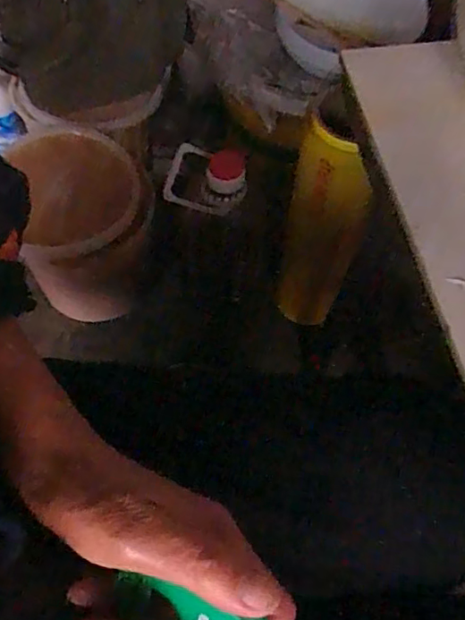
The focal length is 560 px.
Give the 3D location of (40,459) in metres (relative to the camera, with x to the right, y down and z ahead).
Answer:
(-0.078, 0.061, 0.227)

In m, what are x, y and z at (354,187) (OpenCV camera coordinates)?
(0.128, -0.128, 0.599)

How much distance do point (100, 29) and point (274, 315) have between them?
0.436 m

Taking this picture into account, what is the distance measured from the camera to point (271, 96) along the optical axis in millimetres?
712

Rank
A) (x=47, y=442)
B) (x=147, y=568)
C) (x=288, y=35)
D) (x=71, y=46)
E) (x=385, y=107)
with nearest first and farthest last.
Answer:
(x=147, y=568) < (x=47, y=442) < (x=385, y=107) < (x=288, y=35) < (x=71, y=46)

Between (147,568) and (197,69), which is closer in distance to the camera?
(147,568)

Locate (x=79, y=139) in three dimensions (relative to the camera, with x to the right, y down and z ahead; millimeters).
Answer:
(-218, -242, 811)

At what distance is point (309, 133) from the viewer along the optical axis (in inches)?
22.56

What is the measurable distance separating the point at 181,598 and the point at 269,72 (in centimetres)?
65.0

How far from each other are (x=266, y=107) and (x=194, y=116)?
0.137 meters

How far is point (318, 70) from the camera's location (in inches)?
27.19

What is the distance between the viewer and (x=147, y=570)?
8.16 inches

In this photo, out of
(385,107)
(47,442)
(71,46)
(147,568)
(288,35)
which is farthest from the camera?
(71,46)

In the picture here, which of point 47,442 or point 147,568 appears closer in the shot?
point 147,568

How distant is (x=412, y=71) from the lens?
506mm

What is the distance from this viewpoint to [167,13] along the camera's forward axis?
2.380ft

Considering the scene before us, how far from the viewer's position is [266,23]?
68.9 centimetres

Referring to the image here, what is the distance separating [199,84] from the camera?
753mm

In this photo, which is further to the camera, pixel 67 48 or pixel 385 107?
pixel 67 48

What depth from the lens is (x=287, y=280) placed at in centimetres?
74.0

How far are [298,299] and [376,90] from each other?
301 mm

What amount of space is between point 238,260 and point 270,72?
0.236m

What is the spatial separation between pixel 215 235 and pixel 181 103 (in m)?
0.208
